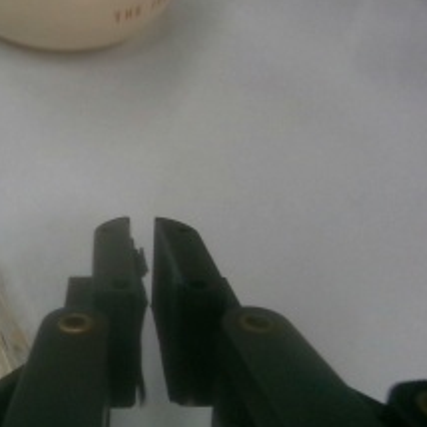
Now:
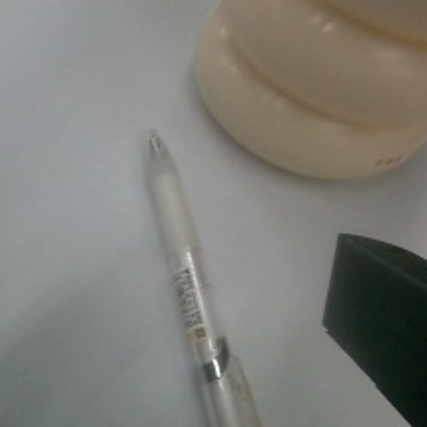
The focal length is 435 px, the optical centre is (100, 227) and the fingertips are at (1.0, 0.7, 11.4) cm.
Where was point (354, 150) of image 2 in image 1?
[84, 1]
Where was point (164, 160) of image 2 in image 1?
out of view
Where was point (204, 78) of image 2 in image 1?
out of view
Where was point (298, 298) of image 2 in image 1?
[54, 170]
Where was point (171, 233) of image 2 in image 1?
out of view
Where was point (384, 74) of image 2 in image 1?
out of view
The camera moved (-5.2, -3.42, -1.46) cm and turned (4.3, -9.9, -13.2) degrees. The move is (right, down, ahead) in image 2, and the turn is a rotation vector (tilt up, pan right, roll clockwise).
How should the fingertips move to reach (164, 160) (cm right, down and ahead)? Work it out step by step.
Match in image 1: out of view, so can't triangulate
Estimated depth ≈ 16.7 cm
Right of the camera = (x - centre x) · depth / focal length = (164 - 100) · 16.7 / 435 = 2.5 cm
Down from the camera = (y - centre y) · depth / focal length = (160 - 227) · 16.7 / 435 = -2.6 cm
Offset = (right, down, depth) - fingertips = (2.5, -2.6, 16.7) - (1.0, 0.7, 11.4) = (1.5, -3.3, 5.3) cm
Would closing now pinch that exact spot? no
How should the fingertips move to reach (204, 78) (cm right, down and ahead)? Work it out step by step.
Match in image 1: out of view, so can't triangulate
Estimated depth ≈ 17.5 cm
Right of the camera = (x - centre x) · depth / focal length = (204 - 100) · 17.5 / 435 = 4.2 cm
Down from the camera = (y - centre y) · depth / focal length = (78 - 227) · 17.5 / 435 = -6.0 cm
Offset = (right, down, depth) - fingertips = (4.2, -6.0, 17.5) - (1.0, 0.7, 11.4) = (3.2, -6.7, 6.1) cm
Would closing now pinch that exact spot? no
